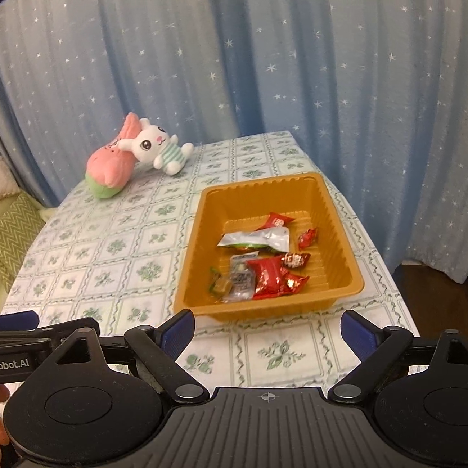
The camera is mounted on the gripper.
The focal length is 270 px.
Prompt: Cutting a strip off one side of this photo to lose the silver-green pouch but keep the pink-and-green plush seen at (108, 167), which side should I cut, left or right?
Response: right

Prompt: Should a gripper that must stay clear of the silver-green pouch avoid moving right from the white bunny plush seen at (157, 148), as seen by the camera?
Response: yes

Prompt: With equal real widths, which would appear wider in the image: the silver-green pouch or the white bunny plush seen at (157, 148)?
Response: the silver-green pouch

